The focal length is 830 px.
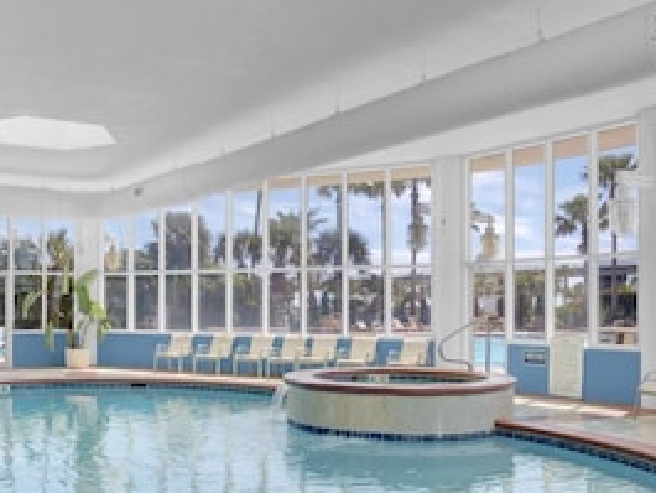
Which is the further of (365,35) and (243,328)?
(243,328)

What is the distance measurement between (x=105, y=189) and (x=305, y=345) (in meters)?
5.48

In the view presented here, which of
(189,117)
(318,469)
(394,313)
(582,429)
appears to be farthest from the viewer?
(394,313)

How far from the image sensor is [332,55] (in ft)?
28.1

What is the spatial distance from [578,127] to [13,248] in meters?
11.3

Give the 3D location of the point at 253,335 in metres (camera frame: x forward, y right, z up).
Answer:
(15.92, -1.45, -1.74)

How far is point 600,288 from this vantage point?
41.3 feet

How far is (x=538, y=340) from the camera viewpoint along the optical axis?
44.0 ft

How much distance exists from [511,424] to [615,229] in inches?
99.4

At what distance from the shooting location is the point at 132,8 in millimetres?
7213

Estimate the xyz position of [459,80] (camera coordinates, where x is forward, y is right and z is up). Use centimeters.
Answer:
(797, 120, 152)

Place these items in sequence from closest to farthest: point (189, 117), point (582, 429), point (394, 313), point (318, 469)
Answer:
point (318, 469)
point (582, 429)
point (189, 117)
point (394, 313)

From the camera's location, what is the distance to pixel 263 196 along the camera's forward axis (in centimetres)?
1662

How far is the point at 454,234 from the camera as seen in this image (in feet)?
46.6

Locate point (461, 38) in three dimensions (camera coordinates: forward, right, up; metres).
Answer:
(8.11, 1.24, 1.94)

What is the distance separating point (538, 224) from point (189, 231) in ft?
24.1

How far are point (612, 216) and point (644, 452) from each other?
10.1 ft

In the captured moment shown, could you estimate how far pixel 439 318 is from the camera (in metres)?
14.3

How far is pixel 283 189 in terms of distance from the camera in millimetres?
16444

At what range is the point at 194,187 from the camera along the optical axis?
514 inches

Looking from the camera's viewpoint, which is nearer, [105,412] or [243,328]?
[105,412]

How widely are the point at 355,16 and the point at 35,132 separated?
730cm
